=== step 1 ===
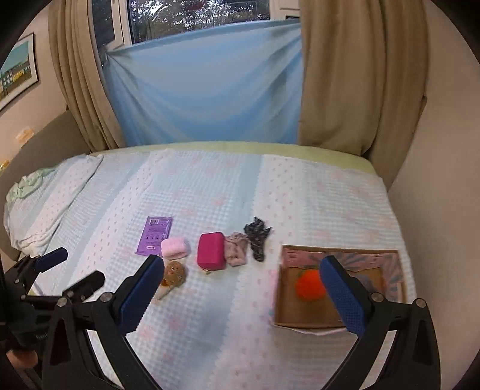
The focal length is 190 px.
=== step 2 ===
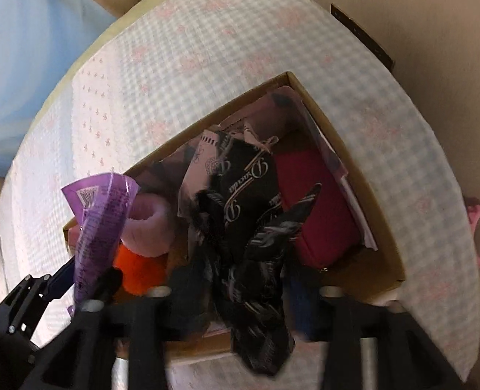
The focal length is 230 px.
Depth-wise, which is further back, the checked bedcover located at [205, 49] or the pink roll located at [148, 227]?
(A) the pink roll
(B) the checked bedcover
B
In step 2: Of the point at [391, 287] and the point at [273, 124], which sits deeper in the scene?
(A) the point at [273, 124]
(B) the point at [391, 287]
A
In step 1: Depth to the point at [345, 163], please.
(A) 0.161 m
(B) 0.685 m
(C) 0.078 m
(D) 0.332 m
B
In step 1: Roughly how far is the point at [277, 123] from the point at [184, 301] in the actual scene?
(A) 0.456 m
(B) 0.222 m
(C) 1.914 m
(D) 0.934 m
D
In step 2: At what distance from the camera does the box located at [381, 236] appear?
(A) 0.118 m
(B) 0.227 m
A
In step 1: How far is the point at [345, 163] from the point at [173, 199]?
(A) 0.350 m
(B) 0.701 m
B
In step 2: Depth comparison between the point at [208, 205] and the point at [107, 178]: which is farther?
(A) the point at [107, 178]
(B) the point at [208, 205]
A
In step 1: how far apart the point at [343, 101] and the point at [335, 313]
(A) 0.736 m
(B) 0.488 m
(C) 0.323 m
A
